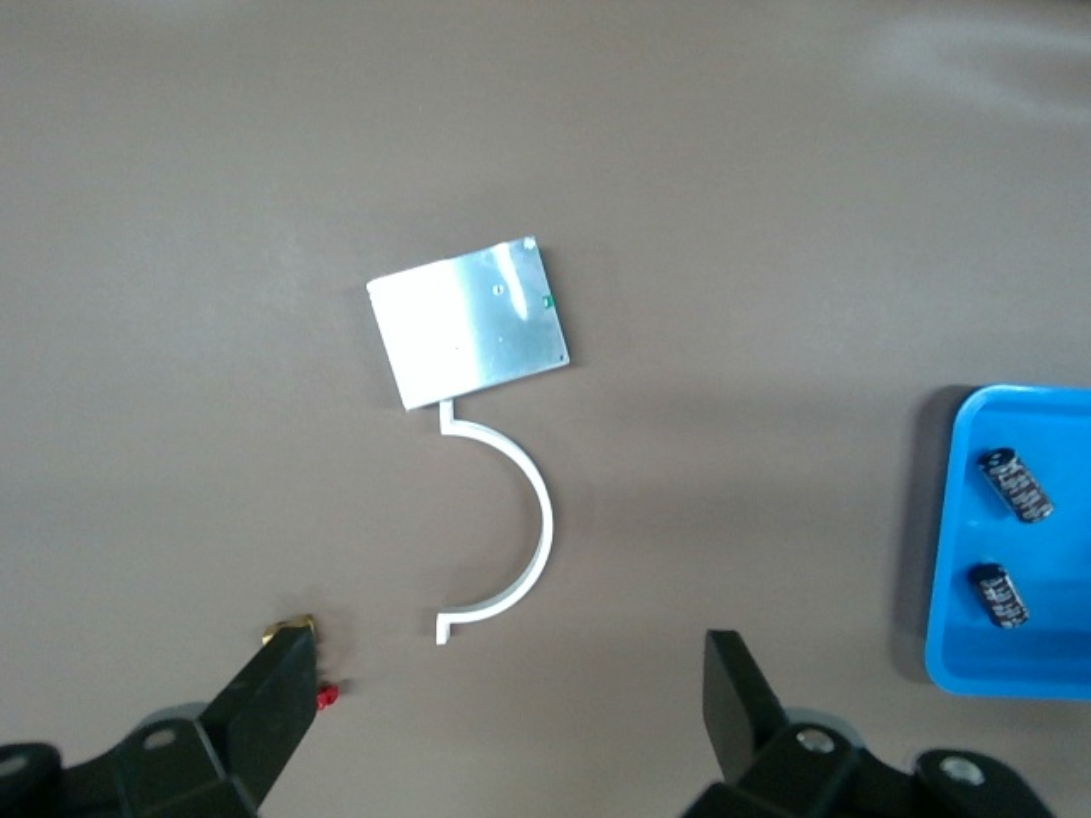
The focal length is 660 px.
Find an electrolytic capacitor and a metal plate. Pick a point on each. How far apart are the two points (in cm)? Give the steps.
Electrolytic capacitor: pixel (994, 587), depth: about 54.6 cm
Metal plate: pixel (467, 322), depth: about 49.5 cm
Offset across the image: about 48.1 cm
Depth offset = 54.6 - 49.5 = 5.1 cm
Distance = sqrt(offset across the image^2 + depth offset^2) = sqrt(48.1^2 + 5.1^2) = 48.4 cm
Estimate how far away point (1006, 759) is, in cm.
59.3
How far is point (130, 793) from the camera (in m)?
0.092
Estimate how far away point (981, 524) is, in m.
0.568
